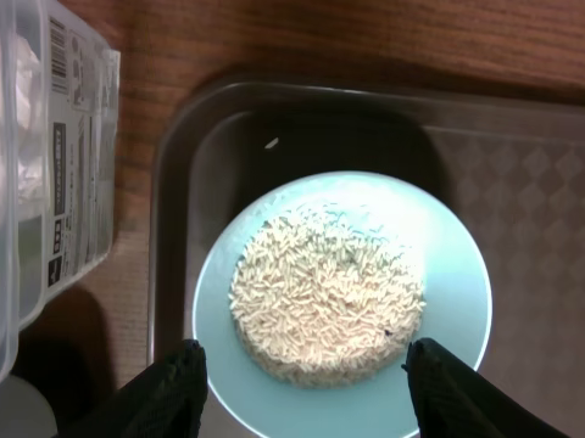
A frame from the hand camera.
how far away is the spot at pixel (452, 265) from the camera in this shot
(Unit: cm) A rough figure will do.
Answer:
18
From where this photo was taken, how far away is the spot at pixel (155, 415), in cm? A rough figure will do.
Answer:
7
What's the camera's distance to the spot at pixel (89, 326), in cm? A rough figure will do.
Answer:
20
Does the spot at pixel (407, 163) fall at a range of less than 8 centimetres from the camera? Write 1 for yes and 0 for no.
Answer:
0
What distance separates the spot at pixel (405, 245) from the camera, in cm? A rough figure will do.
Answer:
20
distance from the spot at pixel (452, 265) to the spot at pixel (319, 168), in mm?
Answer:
77
